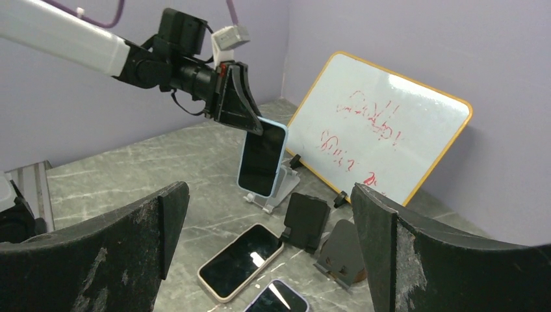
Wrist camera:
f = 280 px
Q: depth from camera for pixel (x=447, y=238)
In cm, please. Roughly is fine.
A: 7cm
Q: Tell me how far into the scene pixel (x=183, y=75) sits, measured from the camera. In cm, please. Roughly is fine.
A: 46cm
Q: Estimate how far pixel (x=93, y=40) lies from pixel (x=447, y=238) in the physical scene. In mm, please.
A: 439mm
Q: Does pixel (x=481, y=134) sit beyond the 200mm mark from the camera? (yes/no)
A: yes
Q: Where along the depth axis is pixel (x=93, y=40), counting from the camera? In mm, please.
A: 361mm
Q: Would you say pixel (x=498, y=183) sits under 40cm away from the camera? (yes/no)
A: no
